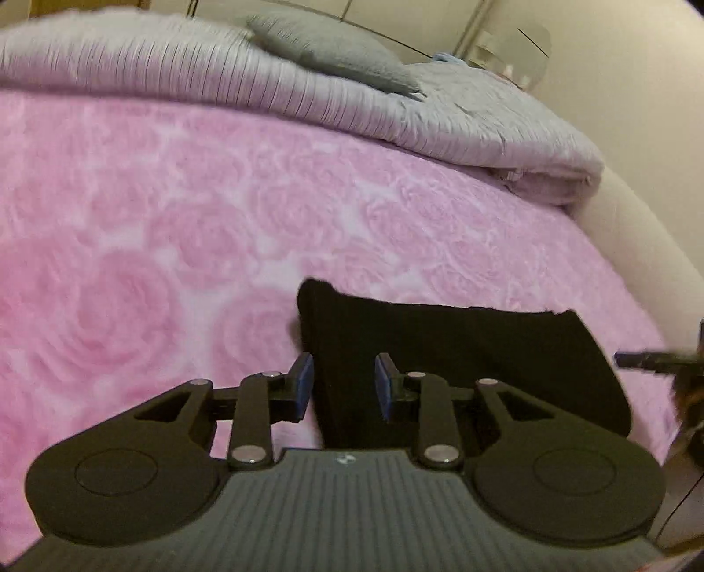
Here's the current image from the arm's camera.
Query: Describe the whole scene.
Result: A robot gripper with two dark fingers points at a bed covered in pink fabric with a rose pattern. A black cloth lies on the near part of the bed, and puffy pale bedding with a grey cushion on it is at the far side. Part of another dark gripper can be seen at the right edge.
Query: Is the camera closer to the folded lilac duvet near (307, 92) than to the spot at (463, 286)?
Result: no
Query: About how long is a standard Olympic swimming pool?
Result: 50 metres
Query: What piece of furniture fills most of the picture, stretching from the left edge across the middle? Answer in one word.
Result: Bed
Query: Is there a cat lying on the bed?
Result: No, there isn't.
Query: The spot at (436, 114) — depth in m?
Result: The camera depth at the spot at (436, 114) is 0.702 metres.
Query: How much more remote from the camera is the grey pillow near (334, 48) than the pink rose-patterned bedspread near (175, 229) in m?
Result: Seen from the camera, the grey pillow near (334, 48) lies further off than the pink rose-patterned bedspread near (175, 229) by about 0.279 metres.
